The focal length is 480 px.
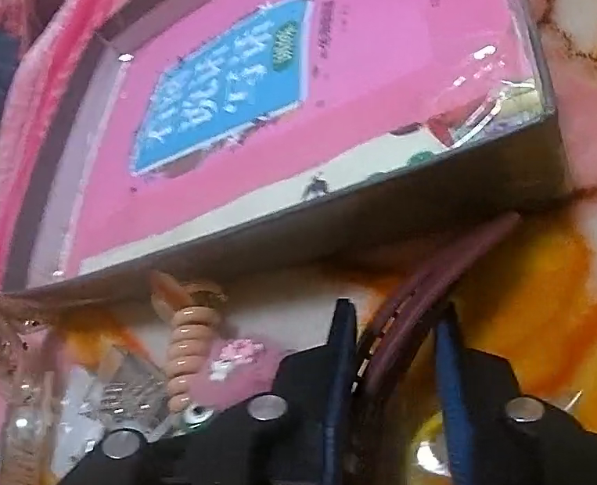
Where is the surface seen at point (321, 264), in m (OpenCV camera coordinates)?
(0.008, 0.008, 0.166)

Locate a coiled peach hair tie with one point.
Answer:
[192, 350]

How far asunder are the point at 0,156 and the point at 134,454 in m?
0.53

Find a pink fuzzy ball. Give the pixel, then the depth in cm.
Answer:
(235, 369), 13.9 cm

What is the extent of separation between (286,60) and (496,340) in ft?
0.53

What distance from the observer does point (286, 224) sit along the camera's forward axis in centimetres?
13.7

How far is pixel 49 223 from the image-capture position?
0.29 metres

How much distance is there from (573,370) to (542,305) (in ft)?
0.07

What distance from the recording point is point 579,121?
0.13m

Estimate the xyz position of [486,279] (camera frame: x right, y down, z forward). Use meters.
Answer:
(0.053, 0.011, 0.130)

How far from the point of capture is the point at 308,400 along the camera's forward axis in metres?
0.09

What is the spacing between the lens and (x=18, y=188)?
1.439 ft

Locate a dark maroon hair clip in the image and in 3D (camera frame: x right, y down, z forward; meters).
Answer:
[438,275], at (0.034, 0.008, 0.114)

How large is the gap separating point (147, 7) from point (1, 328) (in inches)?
9.71

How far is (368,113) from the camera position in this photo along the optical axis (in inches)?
6.98

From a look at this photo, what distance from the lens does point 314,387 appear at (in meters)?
0.09

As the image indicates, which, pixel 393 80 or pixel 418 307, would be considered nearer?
pixel 418 307

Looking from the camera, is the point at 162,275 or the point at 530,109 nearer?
the point at 530,109

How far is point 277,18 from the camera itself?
23.9 centimetres

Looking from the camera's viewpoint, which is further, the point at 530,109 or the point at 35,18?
the point at 35,18
